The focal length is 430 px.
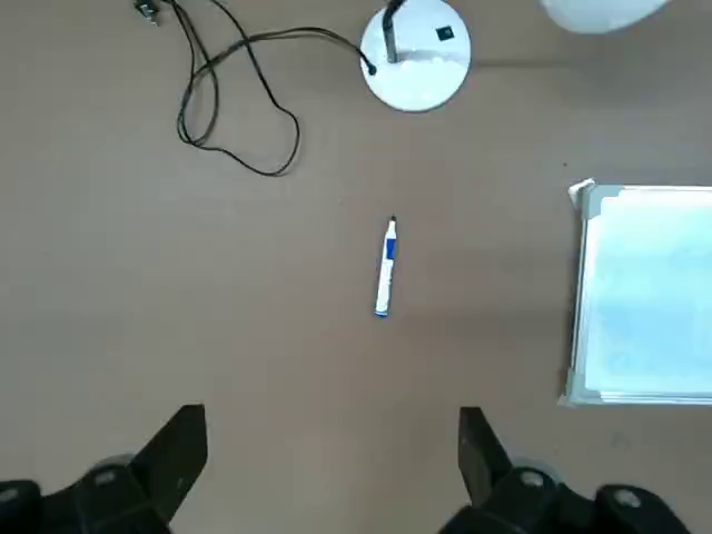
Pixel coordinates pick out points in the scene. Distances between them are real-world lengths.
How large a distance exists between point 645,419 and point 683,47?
49.7 centimetres

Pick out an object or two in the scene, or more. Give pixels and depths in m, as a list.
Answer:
- marker (386, 269): 0.584 m

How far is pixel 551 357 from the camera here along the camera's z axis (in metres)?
0.597

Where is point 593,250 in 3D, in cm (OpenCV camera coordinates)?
(31.0, -2.9, 56.5)

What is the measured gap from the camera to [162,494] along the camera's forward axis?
11.1 cm

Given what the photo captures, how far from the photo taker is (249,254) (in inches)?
23.45

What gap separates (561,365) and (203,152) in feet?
1.879

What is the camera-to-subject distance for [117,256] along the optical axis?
60.2 cm

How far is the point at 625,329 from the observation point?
0.576 meters

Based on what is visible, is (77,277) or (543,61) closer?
(543,61)

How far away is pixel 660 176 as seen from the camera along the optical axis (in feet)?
1.849

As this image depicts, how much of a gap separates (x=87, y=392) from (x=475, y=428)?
0.676 m

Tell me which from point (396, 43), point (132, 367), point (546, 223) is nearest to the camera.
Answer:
point (396, 43)

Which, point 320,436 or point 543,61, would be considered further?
point 320,436

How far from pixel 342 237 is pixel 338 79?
8.15 inches

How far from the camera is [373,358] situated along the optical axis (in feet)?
1.989

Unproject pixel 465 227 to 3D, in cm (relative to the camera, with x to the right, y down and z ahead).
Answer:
(14.5, -6.2, 58.1)

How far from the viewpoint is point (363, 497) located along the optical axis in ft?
2.066
